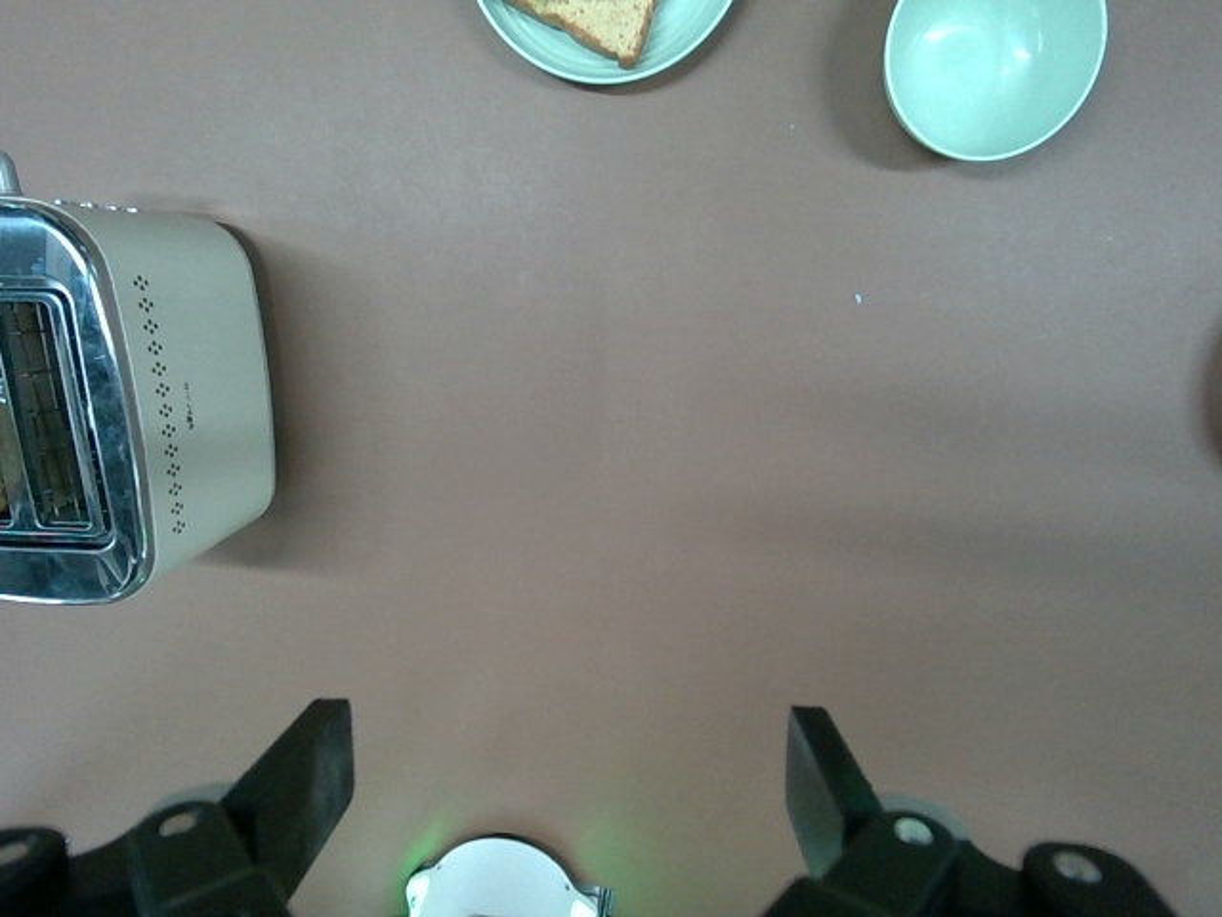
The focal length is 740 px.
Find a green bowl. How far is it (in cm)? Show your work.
Pixel: (986, 77)
Opposite edges: (884, 80), (1095, 80)
Span in pixels = 1095 − 884 = 211 px
Actual span ≈ 12.9 cm
Distance = focal length × actual span / span in pixels = 740 × 12.9 / 211 = 45.2 cm
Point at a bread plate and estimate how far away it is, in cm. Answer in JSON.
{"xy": [659, 56], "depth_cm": 51.4}
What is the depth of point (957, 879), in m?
0.098
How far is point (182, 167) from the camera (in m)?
0.570
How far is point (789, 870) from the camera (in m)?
0.696
